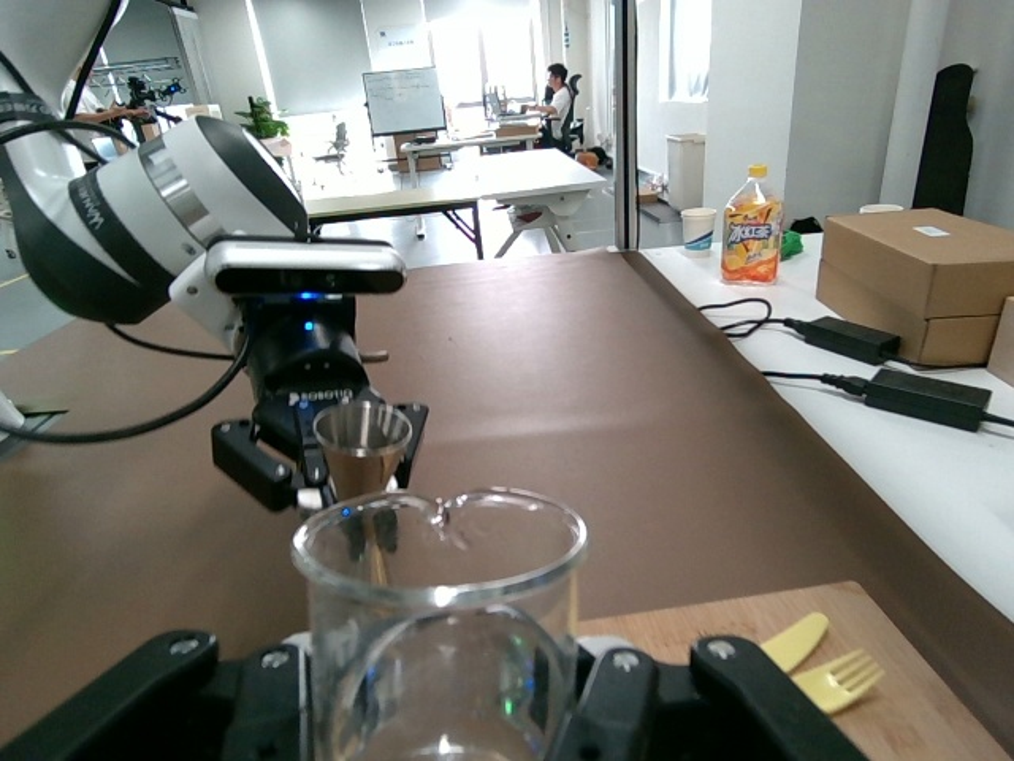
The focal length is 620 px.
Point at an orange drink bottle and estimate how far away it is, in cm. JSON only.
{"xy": [751, 238], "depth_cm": 105.5}
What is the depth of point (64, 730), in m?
0.087
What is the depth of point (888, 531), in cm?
48.9
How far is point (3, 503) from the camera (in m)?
0.643
